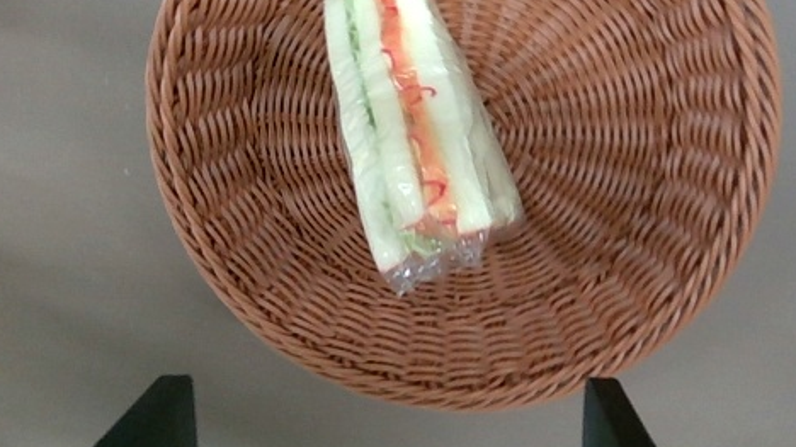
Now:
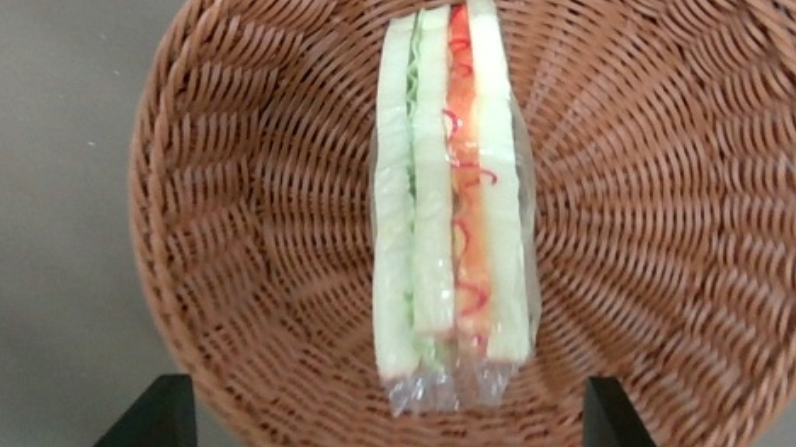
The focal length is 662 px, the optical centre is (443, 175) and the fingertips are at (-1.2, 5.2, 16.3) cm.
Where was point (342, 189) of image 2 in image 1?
[335, 145]
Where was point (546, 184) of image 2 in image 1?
[501, 88]
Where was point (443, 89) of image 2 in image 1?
[377, 32]
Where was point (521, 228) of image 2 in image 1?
[463, 124]
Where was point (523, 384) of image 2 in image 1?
[542, 266]
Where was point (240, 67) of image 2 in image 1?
[217, 69]
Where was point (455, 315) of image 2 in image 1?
[424, 206]
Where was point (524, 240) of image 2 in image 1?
[470, 134]
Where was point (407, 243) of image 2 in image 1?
[374, 164]
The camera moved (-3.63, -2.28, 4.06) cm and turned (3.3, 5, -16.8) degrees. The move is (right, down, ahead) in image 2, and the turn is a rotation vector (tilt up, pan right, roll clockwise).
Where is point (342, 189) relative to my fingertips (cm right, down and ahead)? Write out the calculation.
Match in image 1: (335, 145)
Lens distortion: small
Without the rotation = (335, 145) rotated by (-3.3, -5, 16.8) degrees = (284, 144)
Shift in x = 284 - 342 = -58 px
Pixels from centre = 284 - 443 = -159 px
Depth = (focal length * move right - pixels from centre * move ahead) / shift = (662 * (-3.63) - (-159) * 4.06) / (-58) = (-2403.06 - (-645.54)) / (-58) = -1757.52 / (-58) = 30.3 cm
Right of the camera = (x - centre x) * depth / focal length = (342 - 443) * 30.3 / 662 = -4.6 cm
Down from the camera = (y - centre y) * depth / focal length = (189 - 175) * 30.3 / 662 = 0.6 cm
Offset = (right, down, depth) - fingertips = (-4.6, 0.6, 30.3) - (-1.2, 5.2, 16.3) = (-3.4, -4.6, 14.0) cm
Between the fingers? no
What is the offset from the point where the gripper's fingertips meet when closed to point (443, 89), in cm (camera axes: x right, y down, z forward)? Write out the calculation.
Match in image 1: (377, 32)
Lens distortion: small
Without the rotation = (377, 32) rotated by (-3.3, -5, 16.8) degrees = (359, 48)
Shift in x = 359 - 443 = -84 px
Pixels from centre = 359 - 443 = -84 px
Depth = (focal length * move right - pixels from centre * move ahead) / shift = (662 * (-3.63) - (-84) * 4.06) / (-84) = (-2403.06 - (-341.04)) / (-84) = -2062.02 / (-84) = 24.5 cm
Right of the camera = (x - centre x) * depth / focal length = (443 - 443) * 24.5 / 662 = 0.0 cm
Down from the camera = (y - centre y) * depth / focal length = (89 - 175) * 24.5 / 662 = -3.2 cm
Offset = (right, down, depth) - fingertips = (0.0, -3.2, 24.5) - (-1.2, 5.2, 16.3) = (1.2, -8.4, 8.2) cm
Between the fingers? no
